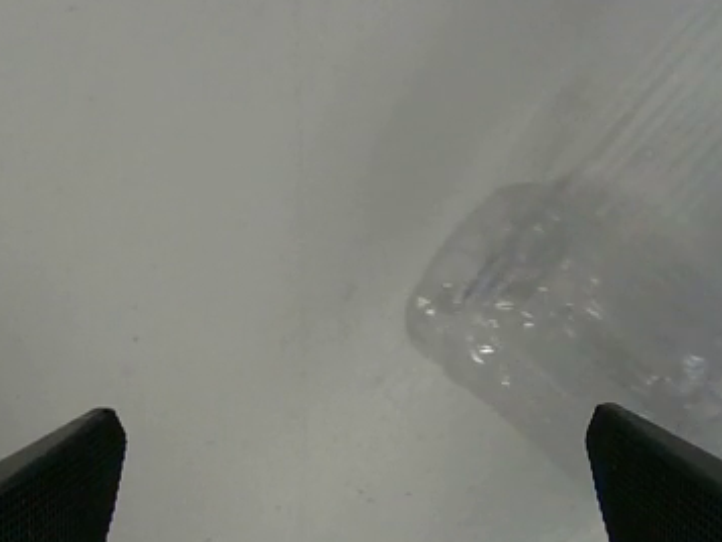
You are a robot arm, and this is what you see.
Less than 0.2 m from the camera: is that where pixel [17, 15] is?

No.

Less than 0.3 m from the camera: is that where pixel [77, 257] is?

No.

Less than 0.5 m from the camera: is that where pixel [176, 47] is?

Yes.

Less than 0.62 m from the camera: is that where pixel [120, 316] is?

Yes.

Less than 0.52 m from the camera: is that where pixel [433, 189] is?

Yes.

Less than 0.4 m from the camera: is that where pixel [670, 261] is?

Yes.

Now find how far pixel [77, 257] is from pixel [500, 360]. In metres, please.

About 0.211 m.

